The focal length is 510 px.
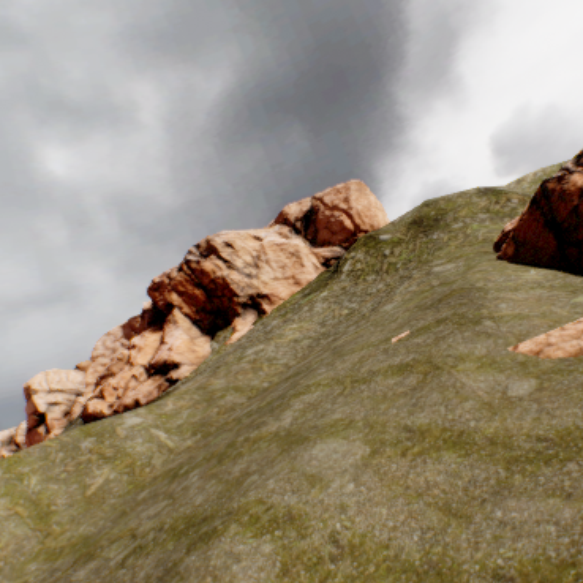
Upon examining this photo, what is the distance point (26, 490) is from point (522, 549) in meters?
19.2

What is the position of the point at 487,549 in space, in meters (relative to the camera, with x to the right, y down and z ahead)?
(2.93, 3.84, 7.24)

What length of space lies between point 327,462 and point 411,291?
17922mm

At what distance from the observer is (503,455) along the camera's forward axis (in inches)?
366

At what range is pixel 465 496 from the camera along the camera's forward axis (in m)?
8.74

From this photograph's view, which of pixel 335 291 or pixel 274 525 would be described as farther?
pixel 335 291

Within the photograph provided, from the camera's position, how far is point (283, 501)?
34.8 feet

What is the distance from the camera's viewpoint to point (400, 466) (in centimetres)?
1030

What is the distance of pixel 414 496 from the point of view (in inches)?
364

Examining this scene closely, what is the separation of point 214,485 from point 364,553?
21.3ft

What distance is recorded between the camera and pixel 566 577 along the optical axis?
5.93 meters

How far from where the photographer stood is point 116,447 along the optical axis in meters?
22.9

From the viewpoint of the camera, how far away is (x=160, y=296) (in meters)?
54.9

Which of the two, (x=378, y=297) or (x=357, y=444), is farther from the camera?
(x=378, y=297)

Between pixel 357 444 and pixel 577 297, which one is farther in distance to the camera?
pixel 577 297

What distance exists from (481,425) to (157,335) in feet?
149

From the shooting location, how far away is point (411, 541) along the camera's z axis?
8.18 meters

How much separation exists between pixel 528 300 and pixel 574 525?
445 inches

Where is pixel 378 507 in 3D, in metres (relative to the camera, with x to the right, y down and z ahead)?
(1.66, 4.02, 9.34)

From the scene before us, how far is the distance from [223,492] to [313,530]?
4.32m

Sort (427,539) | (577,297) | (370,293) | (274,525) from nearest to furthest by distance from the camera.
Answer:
1. (427,539)
2. (274,525)
3. (577,297)
4. (370,293)

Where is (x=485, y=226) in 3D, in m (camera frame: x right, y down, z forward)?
(14.44, -4.77, 35.50)

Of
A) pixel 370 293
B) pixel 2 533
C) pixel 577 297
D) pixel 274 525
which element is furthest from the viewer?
pixel 370 293
